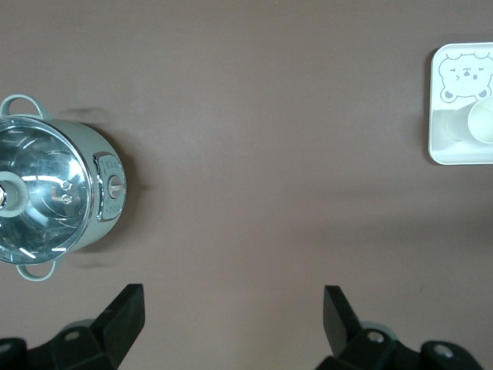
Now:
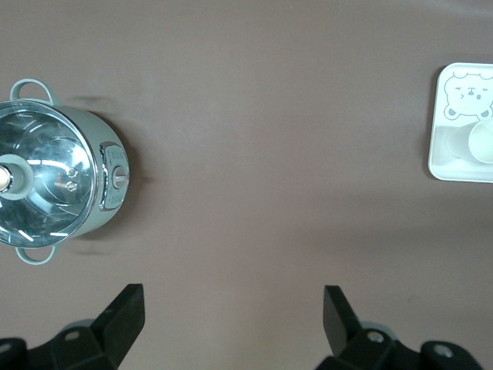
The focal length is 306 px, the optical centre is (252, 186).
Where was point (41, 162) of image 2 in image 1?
[36, 177]
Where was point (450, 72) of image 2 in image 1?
[444, 54]
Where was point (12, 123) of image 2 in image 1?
[5, 140]
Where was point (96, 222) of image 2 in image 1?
[96, 233]
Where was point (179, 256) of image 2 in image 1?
[183, 262]
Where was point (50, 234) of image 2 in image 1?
[50, 249]
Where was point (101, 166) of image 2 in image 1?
[96, 177]
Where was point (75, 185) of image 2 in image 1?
[70, 198]
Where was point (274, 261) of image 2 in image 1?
[279, 260]
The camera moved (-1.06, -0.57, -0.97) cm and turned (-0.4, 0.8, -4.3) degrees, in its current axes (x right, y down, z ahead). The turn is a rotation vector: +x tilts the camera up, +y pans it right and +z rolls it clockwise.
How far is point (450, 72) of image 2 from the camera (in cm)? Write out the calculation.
Match in image 1: (444, 54)
Lens distortion: small
Without the rotation = (444, 54) rotated by (0.4, -0.8, 4.3) degrees = (448, 67)
Shift in y = 67 - 72 = -5 px, too small to triangulate
Estimated depth ~ 57.5 cm
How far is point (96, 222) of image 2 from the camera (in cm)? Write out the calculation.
Match in image 1: (96, 233)
Lens distortion: small
Without the rotation = (96, 233) rotated by (0.4, -0.8, 4.3) degrees = (88, 219)
Shift in x = 88 - 96 = -8 px, too small to triangulate
Estimated depth ~ 54.3 cm
